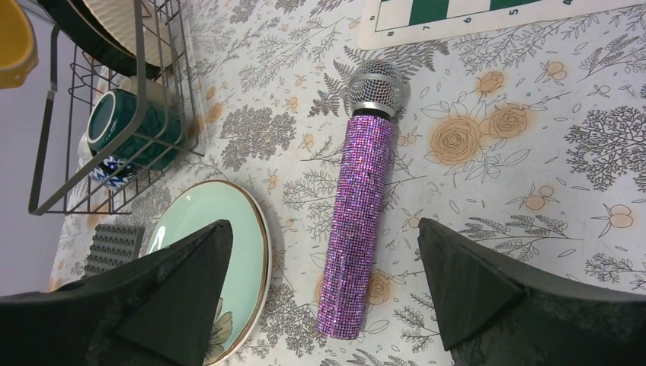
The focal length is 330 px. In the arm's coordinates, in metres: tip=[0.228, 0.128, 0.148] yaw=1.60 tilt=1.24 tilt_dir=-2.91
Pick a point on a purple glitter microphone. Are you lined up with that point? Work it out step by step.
Purple glitter microphone: pixel (362, 220)
Spot straight below the gripper: (420, 255)
Error right in the image ≈ -0.034 m
Error up in the image ≈ 0.027 m
Image right, in the arm's axes = (cos(yaw), sin(yaw)) = (cos(1.60), sin(1.60)) = (-0.029, 1.000)
Image up, in the arm's axes = (-sin(yaw), cos(yaw)) = (-1.000, -0.029)
Move = error right * image right + error up * image up = -0.034 * (-0.029, 1.000) + 0.027 * (-1.000, -0.029) = (-0.026, -0.035) m
New position = tip + move = (0.228, 0.128) + (-0.026, -0.035) = (0.202, 0.093) m
Length of the move = sqrt((-0.026)^2 + (-0.035)^2) = 0.044 m
Lined up (within 0.02 m)? 0.044 >= 0.02, so no
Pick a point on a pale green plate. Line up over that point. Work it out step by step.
Pale green plate: pixel (245, 259)
Spot straight below the gripper: (420, 255)
Error right in the image ≈ -0.183 m
Error up in the image ≈ 0.005 m
Image right, in the arm's axes = (cos(yaw), sin(yaw)) = (cos(1.60), sin(1.60)) = (-0.029, 1.000)
Image up, in the arm's axes = (-sin(yaw), cos(yaw)) = (-1.000, -0.029)
Move = error right * image right + error up * image up = -0.183 * (-0.029, 1.000) + 0.005 * (-1.000, -0.029) = (0.000, -0.183) m
New position = tip + move = (0.228, 0.128) + (0.000, -0.183) = (0.228, -0.055) m
Length of the move = sqrt(0.000^2 + (-0.183)^2) = 0.183 m
Lined up already (within 0.02 m)? 0.183 >= 0.02, so no
